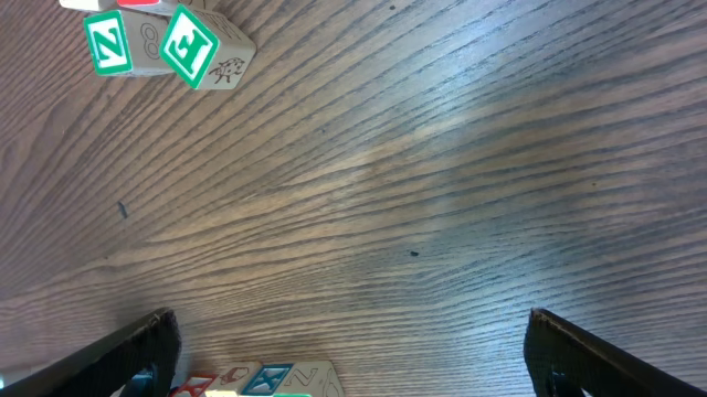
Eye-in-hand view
Q1. Tell me the distance from the camera to the spot at pixel (x=43, y=314). (Unit: mm)
A1. 364 mm

Q2. Distance of the spot at pixel (x=426, y=347) relative to the spot at pixel (x=634, y=176)? (Unit: mm)
A2. 135 mm

Q3. Camera-wise, the spot at pixel (x=468, y=338) or the spot at pixel (x=523, y=127), which is closer?
A3. the spot at pixel (x=523, y=127)

Q4. which is nearer, the spot at pixel (x=116, y=49) or the spot at pixel (x=63, y=232)
A4. the spot at pixel (x=116, y=49)

Q5. Does the spot at pixel (x=426, y=347) lie farther from the camera than the spot at pixel (x=634, y=176)? Reply YES or NO.
A5. YES

